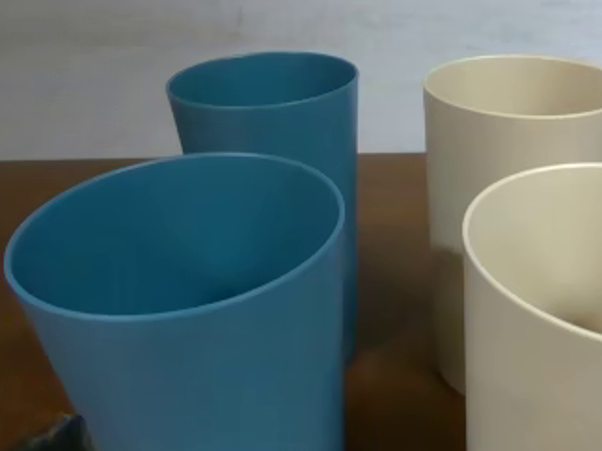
Operator: The blue cup at (177, 259) is to the right of the end effector, true?
Robot: No
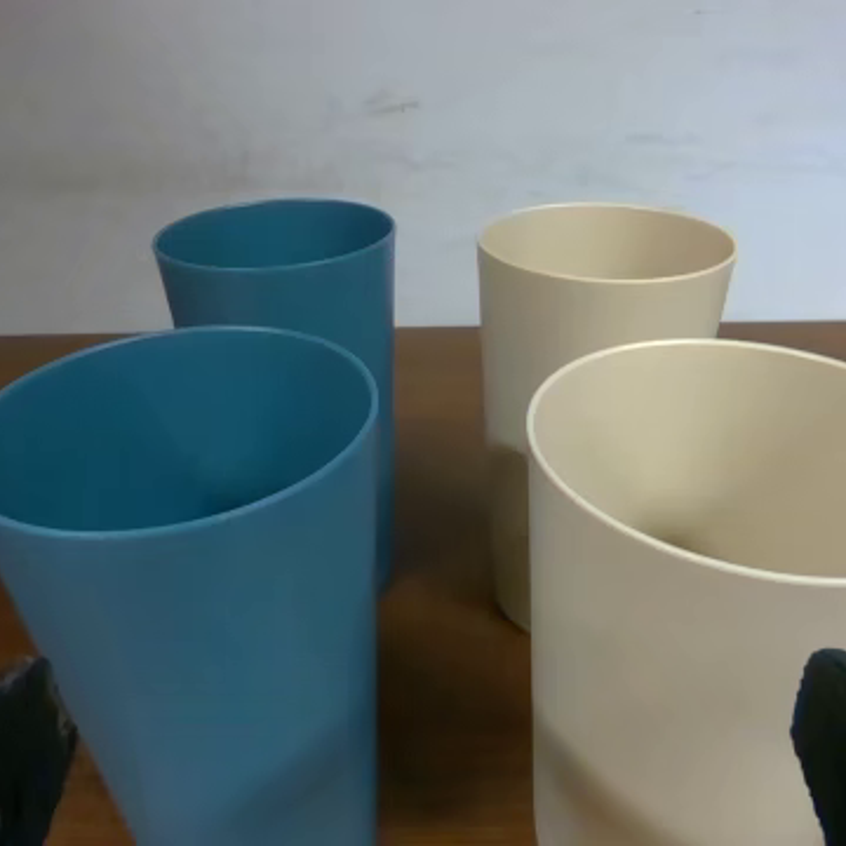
Operator: The blue cup at (163, 468) is to the right of the end effector, true?
Robot: No
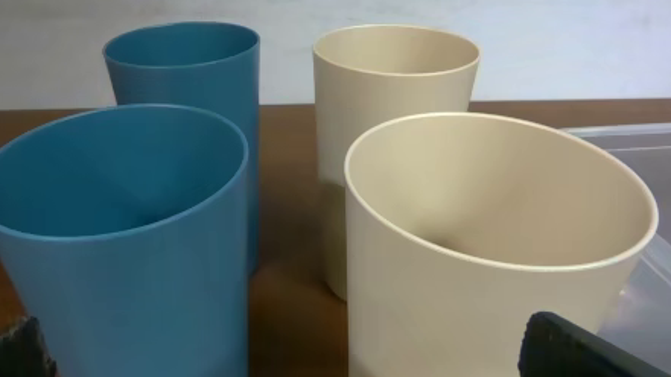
Operator: The blue cup at (108, 195) is to the right of the end effector, true?
Robot: No
